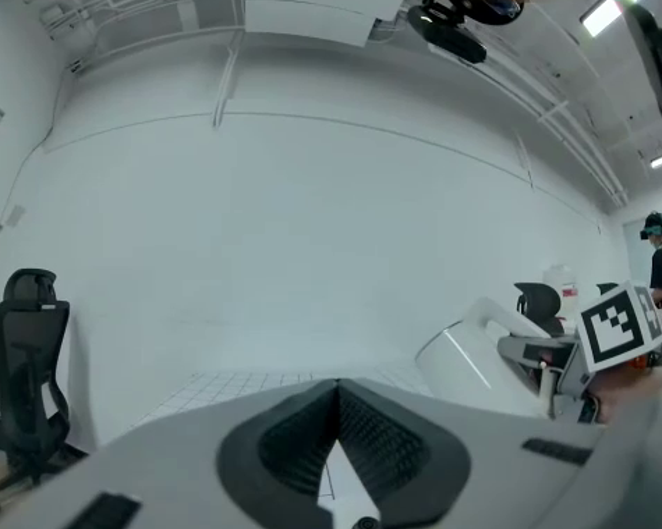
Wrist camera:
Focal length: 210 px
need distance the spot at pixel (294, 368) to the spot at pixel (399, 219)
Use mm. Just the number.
893

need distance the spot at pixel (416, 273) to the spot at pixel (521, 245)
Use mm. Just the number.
1096

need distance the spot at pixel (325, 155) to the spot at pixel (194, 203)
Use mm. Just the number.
693

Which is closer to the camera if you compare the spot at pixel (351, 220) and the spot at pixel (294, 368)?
spot at pixel (294, 368)

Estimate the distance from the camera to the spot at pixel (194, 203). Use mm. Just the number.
870

